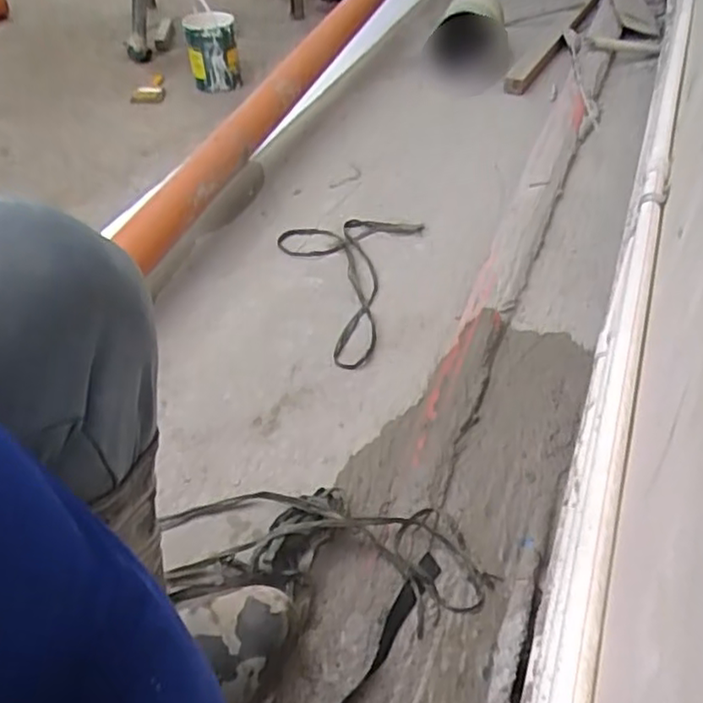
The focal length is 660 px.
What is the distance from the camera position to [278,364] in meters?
1.030

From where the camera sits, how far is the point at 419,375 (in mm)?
1008

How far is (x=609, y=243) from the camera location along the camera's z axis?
117.6cm

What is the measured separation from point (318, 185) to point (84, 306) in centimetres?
106.6

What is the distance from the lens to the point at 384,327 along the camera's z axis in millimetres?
1091

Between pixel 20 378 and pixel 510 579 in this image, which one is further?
pixel 510 579

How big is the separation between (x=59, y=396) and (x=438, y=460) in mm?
565

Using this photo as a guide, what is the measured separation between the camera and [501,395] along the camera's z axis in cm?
95.4

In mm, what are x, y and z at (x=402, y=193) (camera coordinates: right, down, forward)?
(107, -333, 1391)

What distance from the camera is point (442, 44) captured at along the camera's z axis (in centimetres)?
203.6

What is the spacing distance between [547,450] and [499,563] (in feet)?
0.600

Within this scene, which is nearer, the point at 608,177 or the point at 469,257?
the point at 469,257

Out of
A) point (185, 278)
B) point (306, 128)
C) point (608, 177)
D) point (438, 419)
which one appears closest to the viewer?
point (438, 419)

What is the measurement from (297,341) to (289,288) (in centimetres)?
15.0

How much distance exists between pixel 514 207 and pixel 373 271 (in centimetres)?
32.5

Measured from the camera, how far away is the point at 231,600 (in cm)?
69.7

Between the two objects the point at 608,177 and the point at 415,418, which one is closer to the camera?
the point at 415,418

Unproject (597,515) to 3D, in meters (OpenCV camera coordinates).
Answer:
(0.190, 0.127, 0.508)

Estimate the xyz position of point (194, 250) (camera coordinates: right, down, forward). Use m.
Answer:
(-0.297, -0.191, 1.264)

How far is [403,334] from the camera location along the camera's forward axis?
3.543 feet

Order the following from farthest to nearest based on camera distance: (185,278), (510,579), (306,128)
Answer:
(306,128)
(185,278)
(510,579)

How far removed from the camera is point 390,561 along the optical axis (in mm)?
770

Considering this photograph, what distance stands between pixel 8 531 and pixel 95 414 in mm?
153
